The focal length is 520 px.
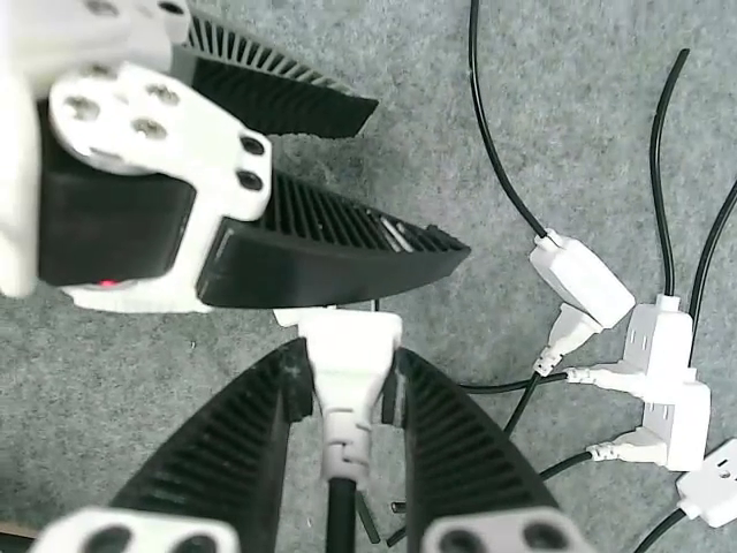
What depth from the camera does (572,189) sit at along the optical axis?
0.892ft

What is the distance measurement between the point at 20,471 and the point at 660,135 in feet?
1.157

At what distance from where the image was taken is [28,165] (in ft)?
0.263

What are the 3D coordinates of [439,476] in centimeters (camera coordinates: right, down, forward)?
(1.0, 3.4, 8.9)

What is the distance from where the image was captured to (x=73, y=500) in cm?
24.5

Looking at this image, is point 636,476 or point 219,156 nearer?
point 219,156

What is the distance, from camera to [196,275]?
10.9 centimetres

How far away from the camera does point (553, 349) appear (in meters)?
0.270

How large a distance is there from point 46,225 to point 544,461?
0.284m

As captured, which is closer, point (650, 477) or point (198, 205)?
point (198, 205)

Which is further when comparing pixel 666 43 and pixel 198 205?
pixel 666 43

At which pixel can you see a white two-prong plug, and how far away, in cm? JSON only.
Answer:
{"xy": [347, 385], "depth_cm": 12.2}

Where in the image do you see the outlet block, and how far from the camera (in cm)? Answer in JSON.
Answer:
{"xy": [663, 346], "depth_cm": 27.0}

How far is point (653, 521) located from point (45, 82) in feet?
1.247

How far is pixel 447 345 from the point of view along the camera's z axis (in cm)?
27.2

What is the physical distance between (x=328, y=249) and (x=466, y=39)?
0.589 ft

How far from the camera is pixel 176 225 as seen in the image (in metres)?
0.099

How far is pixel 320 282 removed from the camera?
0.112m

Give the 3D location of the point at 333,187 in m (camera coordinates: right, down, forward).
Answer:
(-0.022, -0.042, 0.244)
